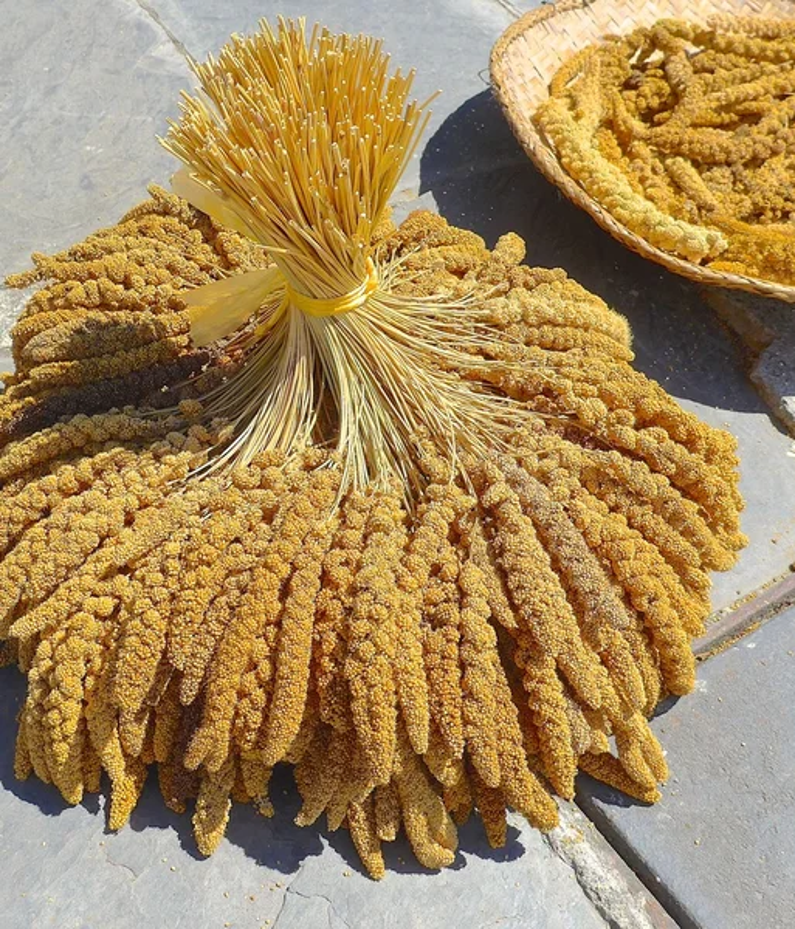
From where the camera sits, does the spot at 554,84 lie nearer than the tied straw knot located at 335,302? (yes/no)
no

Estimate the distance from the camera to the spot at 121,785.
880 millimetres

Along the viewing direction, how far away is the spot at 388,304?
971 millimetres

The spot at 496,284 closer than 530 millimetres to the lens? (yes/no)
no

